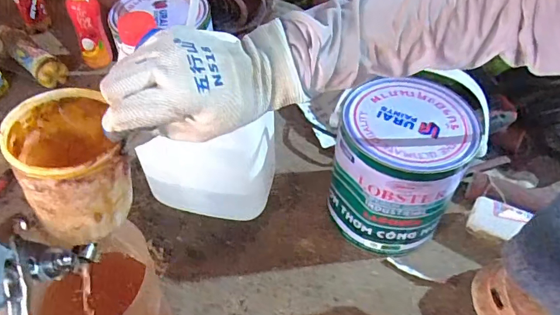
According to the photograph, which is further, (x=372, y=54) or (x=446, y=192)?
(x=446, y=192)

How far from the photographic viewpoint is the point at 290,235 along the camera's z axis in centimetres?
65.6

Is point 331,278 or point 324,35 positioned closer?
point 324,35

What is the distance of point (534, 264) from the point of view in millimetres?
457

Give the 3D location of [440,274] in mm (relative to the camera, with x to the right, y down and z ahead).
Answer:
(214, 157, 620)

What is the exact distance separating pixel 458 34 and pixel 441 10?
2.5 centimetres

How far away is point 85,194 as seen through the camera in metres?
0.301

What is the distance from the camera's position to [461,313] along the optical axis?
1.935ft

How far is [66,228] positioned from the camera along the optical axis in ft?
1.070

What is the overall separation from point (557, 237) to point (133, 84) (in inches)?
15.25

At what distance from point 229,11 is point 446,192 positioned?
0.592 m

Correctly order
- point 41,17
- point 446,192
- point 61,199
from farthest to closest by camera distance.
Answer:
point 41,17 > point 446,192 > point 61,199

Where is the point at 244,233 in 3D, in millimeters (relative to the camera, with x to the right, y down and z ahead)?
(-54, 112, 658)

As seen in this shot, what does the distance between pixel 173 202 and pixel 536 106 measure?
589 millimetres

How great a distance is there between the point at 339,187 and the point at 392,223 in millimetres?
81

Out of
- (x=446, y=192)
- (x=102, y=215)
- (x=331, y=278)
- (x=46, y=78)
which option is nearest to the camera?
(x=102, y=215)

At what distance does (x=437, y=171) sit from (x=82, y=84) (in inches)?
28.62

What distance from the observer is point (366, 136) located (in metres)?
0.527

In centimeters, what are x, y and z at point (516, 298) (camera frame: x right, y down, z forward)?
(27.2, 16.3, 54.0)

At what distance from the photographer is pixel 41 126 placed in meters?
0.332

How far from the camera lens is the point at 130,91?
0.272 metres

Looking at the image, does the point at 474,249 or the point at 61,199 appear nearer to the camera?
the point at 61,199

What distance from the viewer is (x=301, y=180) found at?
71.9 centimetres
